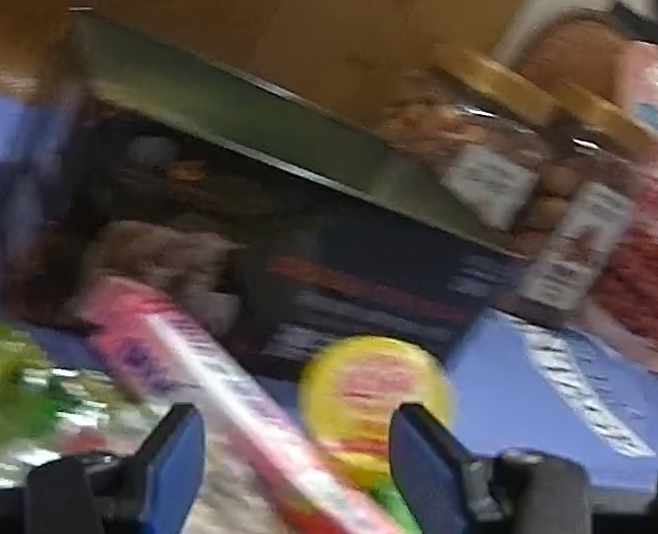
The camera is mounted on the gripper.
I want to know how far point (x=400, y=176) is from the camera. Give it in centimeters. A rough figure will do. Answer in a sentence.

The camera is separated from point (x=400, y=176) by 37 cm.

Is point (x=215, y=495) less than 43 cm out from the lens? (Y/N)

Y

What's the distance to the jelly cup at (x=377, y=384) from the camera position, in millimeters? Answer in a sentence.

From the lens, the jelly cup at (x=377, y=384) is about 247 mm away.

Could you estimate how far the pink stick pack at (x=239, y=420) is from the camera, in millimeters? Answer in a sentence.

The distance between the lens and the pink stick pack at (x=239, y=420) is 221 mm.

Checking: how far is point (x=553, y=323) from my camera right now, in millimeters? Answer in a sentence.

The z-distance from the camera to point (x=553, y=323) is 554 mm.

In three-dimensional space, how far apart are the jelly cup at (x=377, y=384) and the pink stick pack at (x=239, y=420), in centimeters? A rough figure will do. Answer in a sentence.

The 3D distance between the jelly cup at (x=377, y=384) and the pink stick pack at (x=239, y=420) comes to 5 cm.

